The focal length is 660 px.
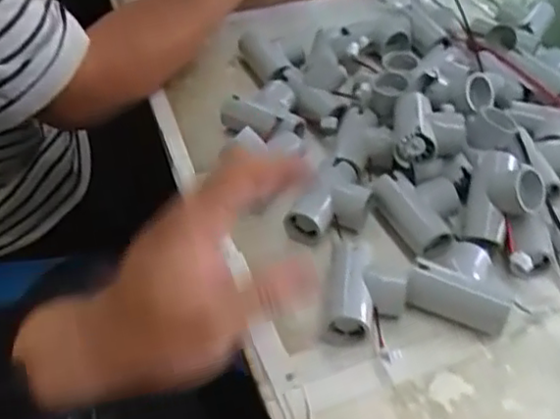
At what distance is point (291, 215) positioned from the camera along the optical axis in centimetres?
51.6

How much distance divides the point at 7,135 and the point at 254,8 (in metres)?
0.309

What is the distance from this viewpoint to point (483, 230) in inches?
19.65

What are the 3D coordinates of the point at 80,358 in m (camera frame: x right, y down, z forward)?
(-0.098, 0.074, 0.331)

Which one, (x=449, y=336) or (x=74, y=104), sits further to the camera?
(x=74, y=104)

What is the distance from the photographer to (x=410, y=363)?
1.470 feet

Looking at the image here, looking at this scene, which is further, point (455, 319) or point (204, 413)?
point (204, 413)

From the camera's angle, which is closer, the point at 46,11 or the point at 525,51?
the point at 46,11

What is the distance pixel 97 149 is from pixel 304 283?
0.602 meters

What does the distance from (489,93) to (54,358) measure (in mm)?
433

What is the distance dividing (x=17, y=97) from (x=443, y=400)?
0.422 metres

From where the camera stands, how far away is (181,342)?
32.4 centimetres

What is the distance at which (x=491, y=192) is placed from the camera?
1.645 feet

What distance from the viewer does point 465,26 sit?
719 mm

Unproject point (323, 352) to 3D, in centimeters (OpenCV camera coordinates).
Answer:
(3.0, 10.0, 45.6)

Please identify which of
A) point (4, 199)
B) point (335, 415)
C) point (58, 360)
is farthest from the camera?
point (4, 199)

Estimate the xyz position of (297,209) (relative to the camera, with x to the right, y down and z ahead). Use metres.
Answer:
(0.014, 0.000, 0.519)

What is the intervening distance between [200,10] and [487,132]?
0.319 m

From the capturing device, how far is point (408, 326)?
0.475 metres

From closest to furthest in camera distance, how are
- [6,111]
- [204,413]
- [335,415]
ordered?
[335,415] → [204,413] → [6,111]

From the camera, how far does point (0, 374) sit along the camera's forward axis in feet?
1.118

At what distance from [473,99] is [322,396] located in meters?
0.308

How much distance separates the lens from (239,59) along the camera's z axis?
738 millimetres
